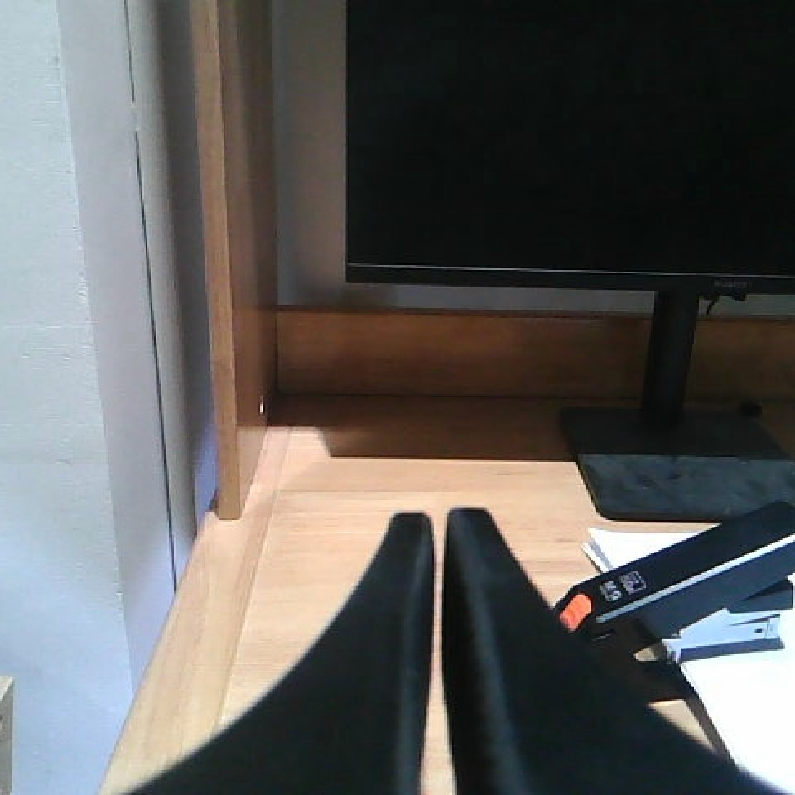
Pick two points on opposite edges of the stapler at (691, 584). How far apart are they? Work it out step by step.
True size ≈ 6.2 cm
Edges: (674, 544), (720, 652)
Size in pixels = √((720 − 674)² + (652 − 544)²) = 117 px
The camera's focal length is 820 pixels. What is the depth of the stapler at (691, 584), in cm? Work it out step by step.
Distance = focal length × true size / size in pixels = 820 × 6.2 / 117 = 43.5 cm
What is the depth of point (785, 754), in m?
0.365
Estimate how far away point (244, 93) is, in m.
0.524
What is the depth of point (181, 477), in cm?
65.2
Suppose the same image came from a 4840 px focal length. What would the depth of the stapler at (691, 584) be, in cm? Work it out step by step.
Distance = focal length × true size / size in pixels = 4840 × 6.2 / 117 = 256.5 cm
